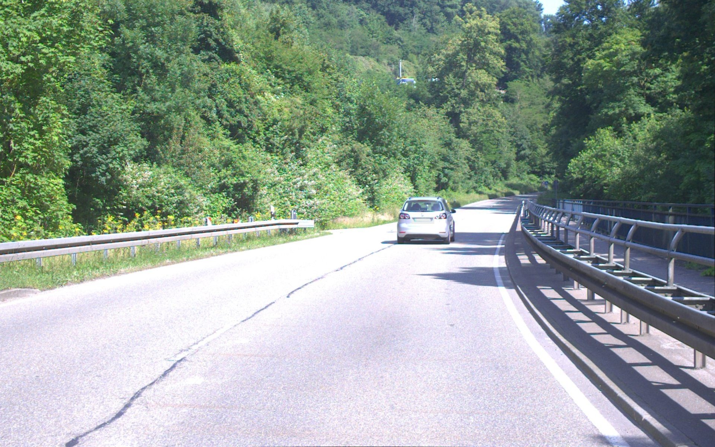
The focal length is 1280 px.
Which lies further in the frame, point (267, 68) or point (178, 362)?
point (267, 68)

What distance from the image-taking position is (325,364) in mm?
11547

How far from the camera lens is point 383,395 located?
387 inches

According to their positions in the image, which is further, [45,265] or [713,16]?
[713,16]

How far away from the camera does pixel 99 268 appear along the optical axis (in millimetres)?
23154

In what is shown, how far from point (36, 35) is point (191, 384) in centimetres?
1663

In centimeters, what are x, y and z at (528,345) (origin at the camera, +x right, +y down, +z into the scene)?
(181, 132, 1333)

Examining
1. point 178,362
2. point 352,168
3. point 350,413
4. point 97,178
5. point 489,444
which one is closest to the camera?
point 489,444

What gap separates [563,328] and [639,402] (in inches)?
200

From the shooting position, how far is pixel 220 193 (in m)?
54.1

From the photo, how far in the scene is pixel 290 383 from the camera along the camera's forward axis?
10.4 metres

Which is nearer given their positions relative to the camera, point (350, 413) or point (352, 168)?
point (350, 413)

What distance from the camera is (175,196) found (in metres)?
48.0

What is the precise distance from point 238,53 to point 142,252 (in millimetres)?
35668

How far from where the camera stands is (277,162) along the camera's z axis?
211ft

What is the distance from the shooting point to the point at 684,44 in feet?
140

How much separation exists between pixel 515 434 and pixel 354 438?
110 centimetres

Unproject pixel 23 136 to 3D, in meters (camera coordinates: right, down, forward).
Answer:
(-7.60, -1.87, 29.26)

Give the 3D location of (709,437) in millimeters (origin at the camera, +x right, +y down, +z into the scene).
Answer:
(2192, 1344, 7887)

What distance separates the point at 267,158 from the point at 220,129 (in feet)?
15.9

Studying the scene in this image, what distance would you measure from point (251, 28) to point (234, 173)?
2427 centimetres

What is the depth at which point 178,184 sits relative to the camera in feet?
158

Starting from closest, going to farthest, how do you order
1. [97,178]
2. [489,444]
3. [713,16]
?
[489,444], [713,16], [97,178]
